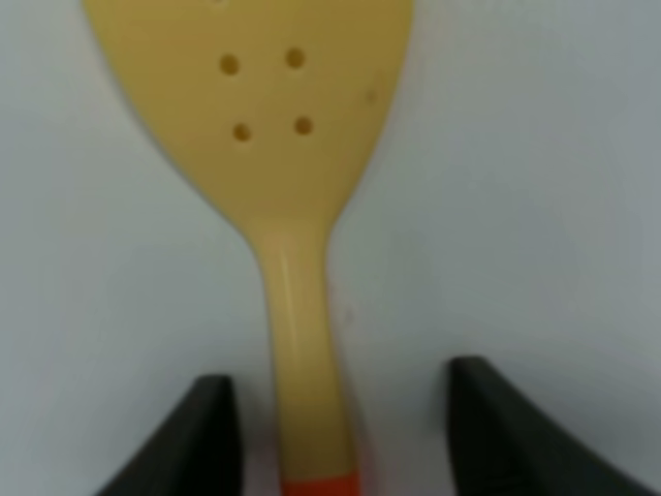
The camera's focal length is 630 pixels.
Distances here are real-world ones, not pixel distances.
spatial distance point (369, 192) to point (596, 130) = 0.038 metres
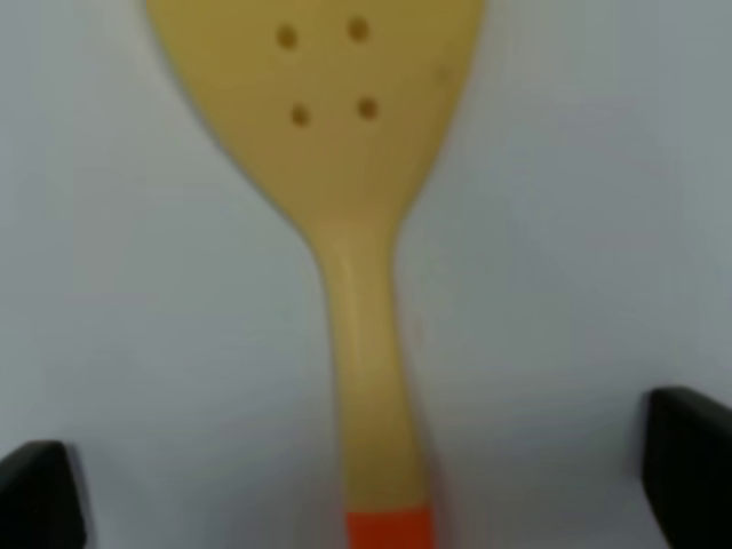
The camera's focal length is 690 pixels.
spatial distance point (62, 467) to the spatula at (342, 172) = 0.071 metres
